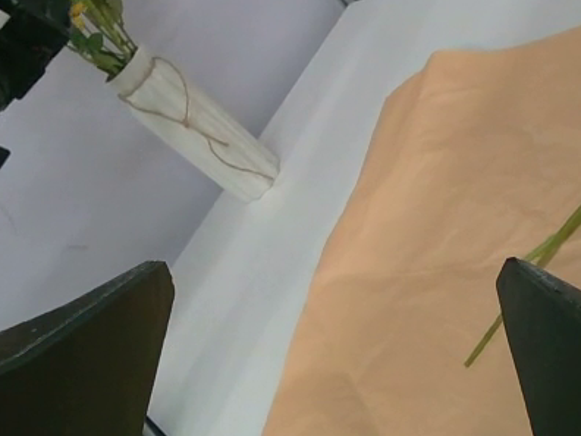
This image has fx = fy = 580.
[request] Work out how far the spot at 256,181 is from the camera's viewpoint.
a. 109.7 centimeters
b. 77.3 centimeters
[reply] b. 77.3 centimeters
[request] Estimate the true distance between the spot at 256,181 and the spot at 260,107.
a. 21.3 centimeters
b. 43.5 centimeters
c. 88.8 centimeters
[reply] a. 21.3 centimeters
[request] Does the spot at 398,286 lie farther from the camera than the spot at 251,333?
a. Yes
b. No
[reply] b. No
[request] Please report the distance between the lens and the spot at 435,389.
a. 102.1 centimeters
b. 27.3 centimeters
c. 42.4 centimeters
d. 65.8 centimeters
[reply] c. 42.4 centimeters
